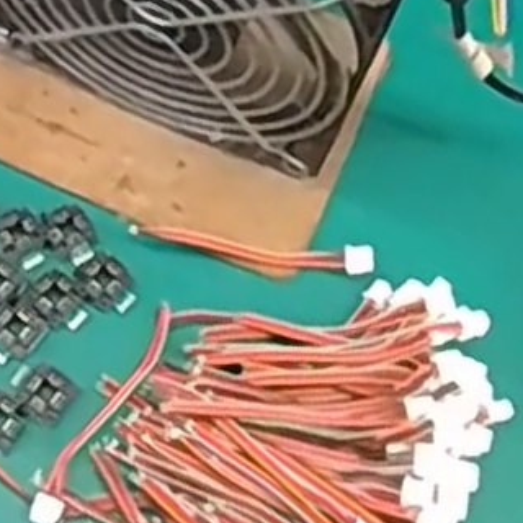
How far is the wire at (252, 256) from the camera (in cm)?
35.4
